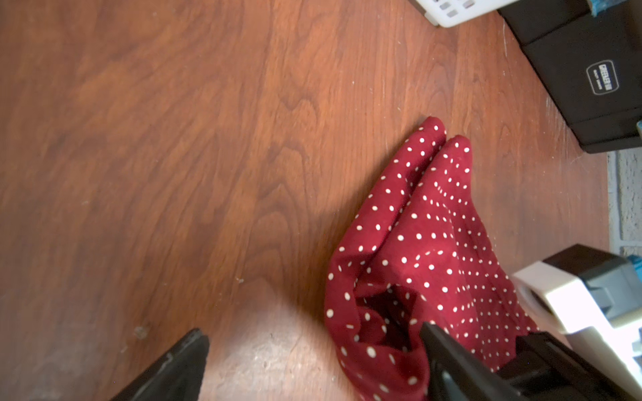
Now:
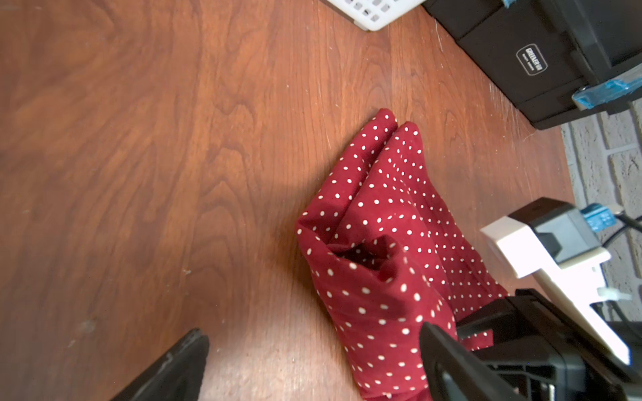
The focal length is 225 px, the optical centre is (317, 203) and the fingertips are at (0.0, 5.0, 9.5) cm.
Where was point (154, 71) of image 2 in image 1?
[222, 53]
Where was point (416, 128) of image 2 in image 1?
[468, 143]
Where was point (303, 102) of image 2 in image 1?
[366, 102]
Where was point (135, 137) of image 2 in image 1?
[198, 127]
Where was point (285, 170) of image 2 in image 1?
[342, 177]
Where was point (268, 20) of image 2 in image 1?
[340, 3]
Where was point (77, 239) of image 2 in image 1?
[135, 237]
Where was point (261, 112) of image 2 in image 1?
[325, 110]
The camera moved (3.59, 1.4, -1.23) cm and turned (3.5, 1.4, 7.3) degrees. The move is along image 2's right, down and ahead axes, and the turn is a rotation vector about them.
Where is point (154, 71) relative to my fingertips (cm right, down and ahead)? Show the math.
Match in image 1: (222, 53)
Lens distortion: small
Corrected for the turn = (222, 53) rotated by (-3.5, -1.4, -7.3) degrees = (202, 84)
Parallax in x = 202 - 154 = 48 px
Pixels from centre = 202 - 317 = -115 px
Depth = (focal length × move right - pixels from centre × move ahead) / parallax = (225 × 3.59 - (-115) × (-1.23)) / 48 = (807.75 - 141.45) / 48 = 666.3 / 48 = 13.9 cm
Right of the camera ≈ -10.1 cm
Down from the camera ≈ -7.7 cm
From the fingertips = (right, down, depth) - fingertips = (-10.1, -7.7, 13.9) - (0.0, 5.0, 9.5) = (-10.1, -12.7, 4.4) cm
Between the fingers? no
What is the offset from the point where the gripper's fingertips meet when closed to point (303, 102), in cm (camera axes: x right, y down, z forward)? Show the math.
Match in image 1: (366, 102)
Lens distortion: small
Corrected for the turn = (366, 102) rotated by (-3.5, -1.4, -7.3) degrees = (347, 114)
Parallax in x = 347 - 303 = 44 px
Pixels from centre = 347 - 317 = 30 px
Depth = (focal length × move right - pixels from centre × move ahead) / parallax = (225 × 3.59 - 30 × (-1.23)) / 44 = (807.75 - (-36.9)) / 44 = 844.65 / 44 = 19.2 cm
Right of the camera ≈ -1.2 cm
Down from the camera ≈ -8.1 cm
From the fingertips = (right, down, depth) - fingertips = (-1.2, -8.1, 19.2) - (0.0, 5.0, 9.5) = (-1.2, -13.1, 9.7) cm
Between the fingers? no
